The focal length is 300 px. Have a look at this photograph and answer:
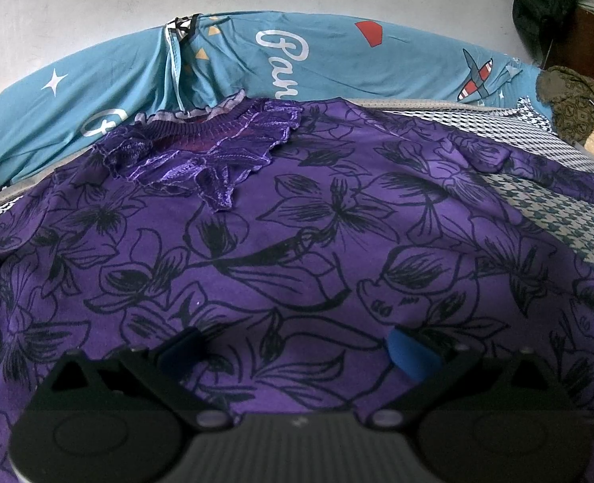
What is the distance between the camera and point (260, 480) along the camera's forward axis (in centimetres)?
4.0

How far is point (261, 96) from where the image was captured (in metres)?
0.410

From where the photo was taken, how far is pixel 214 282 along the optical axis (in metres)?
0.171

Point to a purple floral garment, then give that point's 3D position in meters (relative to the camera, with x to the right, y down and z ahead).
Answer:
[293,245], at (-0.003, 0.003, 0.194)

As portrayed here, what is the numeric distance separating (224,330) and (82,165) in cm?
26.0

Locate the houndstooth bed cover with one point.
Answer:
(563, 209)

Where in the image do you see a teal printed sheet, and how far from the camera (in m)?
[332, 62], 0.421 m

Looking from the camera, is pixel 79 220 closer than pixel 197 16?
Yes

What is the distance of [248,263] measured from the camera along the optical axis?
0.180 metres

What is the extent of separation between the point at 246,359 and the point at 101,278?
0.122m

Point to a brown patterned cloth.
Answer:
[575, 101]

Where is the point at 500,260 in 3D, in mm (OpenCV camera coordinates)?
(147, 12, 178)

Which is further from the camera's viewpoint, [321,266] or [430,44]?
[430,44]

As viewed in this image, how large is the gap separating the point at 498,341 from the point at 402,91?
491 mm

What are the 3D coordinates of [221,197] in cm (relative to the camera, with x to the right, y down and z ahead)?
(-6.1, -3.6, 23.3)

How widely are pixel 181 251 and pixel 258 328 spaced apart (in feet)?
0.274

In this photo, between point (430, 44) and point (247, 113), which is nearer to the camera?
point (247, 113)

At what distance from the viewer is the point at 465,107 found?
1.648ft

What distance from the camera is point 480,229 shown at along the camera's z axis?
0.661 feet

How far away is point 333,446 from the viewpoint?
0.162ft

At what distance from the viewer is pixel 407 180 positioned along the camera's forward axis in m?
0.248
